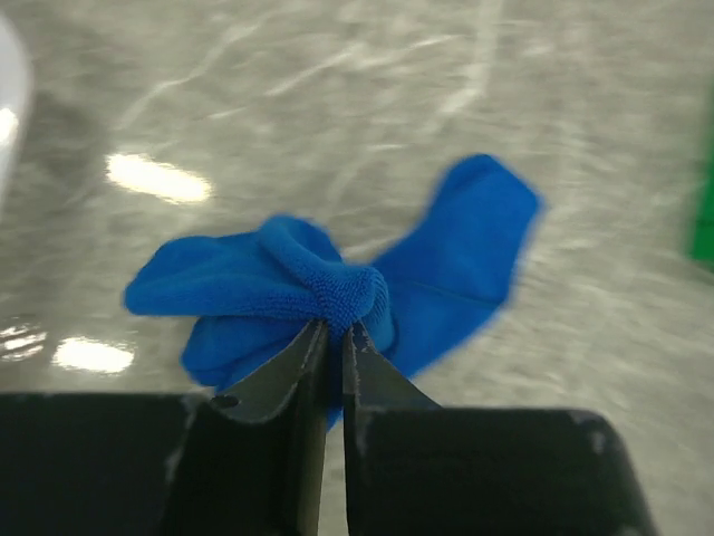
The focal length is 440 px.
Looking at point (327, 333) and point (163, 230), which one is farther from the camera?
point (163, 230)

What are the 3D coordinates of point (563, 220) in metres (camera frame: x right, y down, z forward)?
(0.201, -0.048, 0.418)

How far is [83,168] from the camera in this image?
0.898 ft

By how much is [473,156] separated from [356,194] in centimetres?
11.4

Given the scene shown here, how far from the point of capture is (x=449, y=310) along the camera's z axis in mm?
362

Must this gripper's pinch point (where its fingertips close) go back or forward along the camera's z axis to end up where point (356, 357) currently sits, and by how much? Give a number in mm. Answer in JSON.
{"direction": "back", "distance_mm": 48}

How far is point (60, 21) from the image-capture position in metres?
0.265

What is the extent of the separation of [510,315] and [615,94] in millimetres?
251

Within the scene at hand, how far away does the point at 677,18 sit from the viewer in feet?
1.509

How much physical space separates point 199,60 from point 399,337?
0.246 meters

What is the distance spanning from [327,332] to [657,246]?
48.2cm

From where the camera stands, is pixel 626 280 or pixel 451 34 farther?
pixel 626 280

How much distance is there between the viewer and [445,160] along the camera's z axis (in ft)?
1.204

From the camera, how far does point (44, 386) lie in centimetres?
27.3

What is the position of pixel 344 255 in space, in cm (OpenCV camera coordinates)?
(-0.9, -1.2, 33.9)

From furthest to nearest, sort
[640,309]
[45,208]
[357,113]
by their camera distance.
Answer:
[640,309] > [357,113] > [45,208]

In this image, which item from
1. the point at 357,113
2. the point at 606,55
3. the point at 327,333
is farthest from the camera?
the point at 606,55

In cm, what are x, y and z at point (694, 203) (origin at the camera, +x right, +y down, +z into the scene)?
(38.3, -7.6, 48.7)

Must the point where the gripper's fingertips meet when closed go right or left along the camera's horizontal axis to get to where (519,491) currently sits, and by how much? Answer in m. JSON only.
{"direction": "right", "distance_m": 0.017}

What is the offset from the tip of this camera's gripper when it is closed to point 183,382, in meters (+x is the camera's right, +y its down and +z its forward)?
(-0.113, 0.060, 0.153)

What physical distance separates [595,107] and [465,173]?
170mm

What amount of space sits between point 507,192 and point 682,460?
402mm

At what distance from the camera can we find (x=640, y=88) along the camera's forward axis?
44.6 cm

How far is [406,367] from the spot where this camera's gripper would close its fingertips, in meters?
0.215

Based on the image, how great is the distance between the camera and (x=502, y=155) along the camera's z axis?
1.273ft

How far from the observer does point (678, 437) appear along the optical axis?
500mm
